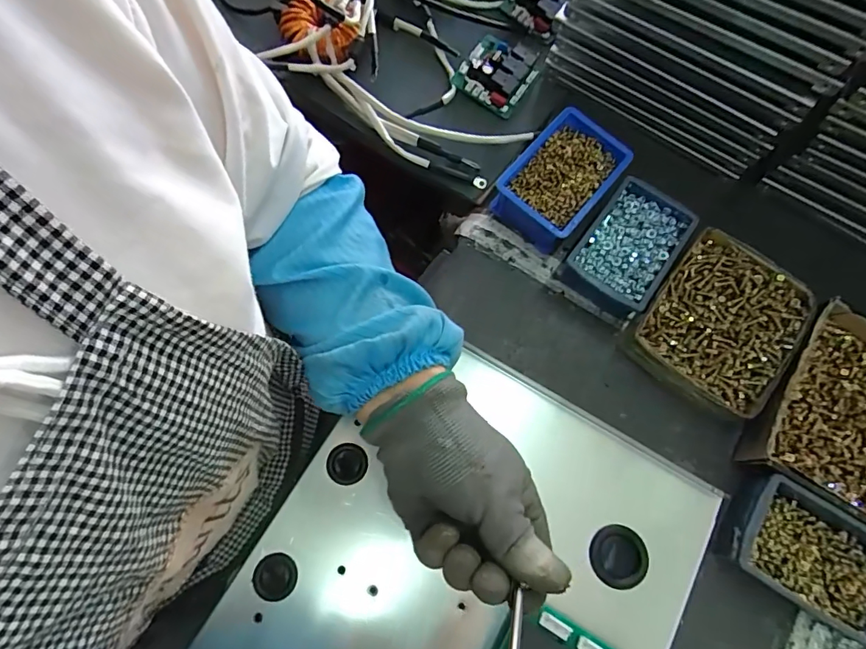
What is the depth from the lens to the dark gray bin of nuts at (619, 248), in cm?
52.6
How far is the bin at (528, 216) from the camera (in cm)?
54.0
